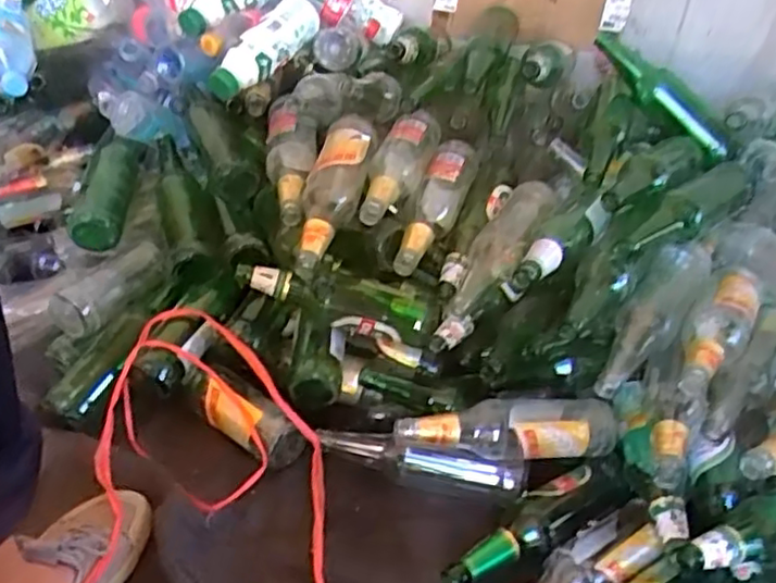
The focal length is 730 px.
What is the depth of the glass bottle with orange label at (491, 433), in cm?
85.7
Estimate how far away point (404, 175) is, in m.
0.932
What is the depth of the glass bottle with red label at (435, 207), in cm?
97.2
